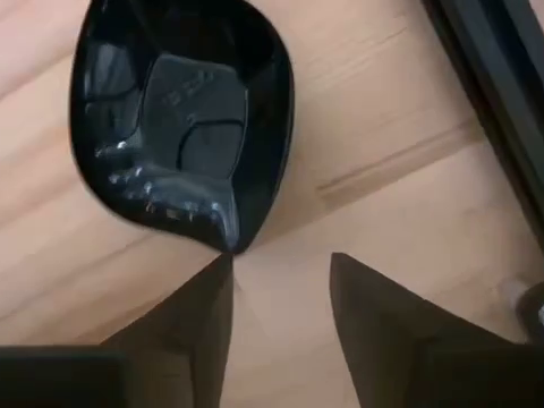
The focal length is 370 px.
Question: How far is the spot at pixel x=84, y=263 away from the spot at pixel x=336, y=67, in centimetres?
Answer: From the spot at pixel x=84, y=263 to the spot at pixel x=336, y=67 it is 14.1 centimetres.

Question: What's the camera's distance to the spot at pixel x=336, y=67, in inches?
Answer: The spot at pixel x=336, y=67 appears at a camera distance of 5.7 inches.

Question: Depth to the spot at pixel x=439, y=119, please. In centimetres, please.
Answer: The range from the camera to the spot at pixel x=439, y=119 is 14.5 centimetres.

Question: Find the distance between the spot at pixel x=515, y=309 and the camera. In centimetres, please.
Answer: The distance between the lens and the spot at pixel x=515, y=309 is 15.2 centimetres.

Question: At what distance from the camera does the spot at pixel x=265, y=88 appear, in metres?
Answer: The estimated depth of the spot at pixel x=265, y=88 from the camera is 0.131 metres.

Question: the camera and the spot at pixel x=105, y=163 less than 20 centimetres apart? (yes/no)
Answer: Yes.

